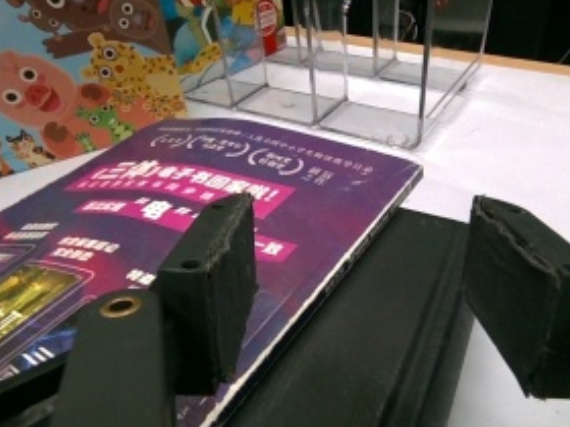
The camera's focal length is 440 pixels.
Operator: Check if the black notebook at (373, 344) is closer to camera than the purple magazine at (147, 222). True or false?
Robot: True.
Operator: So how far away from us is the spot at pixel (457, 356) in this picture? Reply in plain English.
Robot: Somewhere near 14.2 centimeters.
Operator: Which has the larger depth value, the spot at pixel (296, 114) or the spot at pixel (139, 312)? Reply in plain English.
Robot: The spot at pixel (296, 114), it's more distant.
Operator: Is the spot at pixel (137, 31) nearer to the camera than the spot at pixel (115, 338), or the other way round? Reply in plain English.
Robot: That's the spot at pixel (115, 338).
Operator: Which one is closer to the lens, the spot at pixel (503, 275) or the spot at pixel (283, 112), in this image? Reply in plain English.
Robot: It looks like the spot at pixel (503, 275) is nearer.
Operator: Please estimate how far the black notebook at (373, 344) lies from the spot at pixel (457, 356). Reply in plain English.
Robot: About 3.0 centimeters.
Operator: For the log: distance between the spot at pixel (115, 338) and the purple magazine at (147, 222)? Reply in plain English.
Robot: 12.9 centimeters
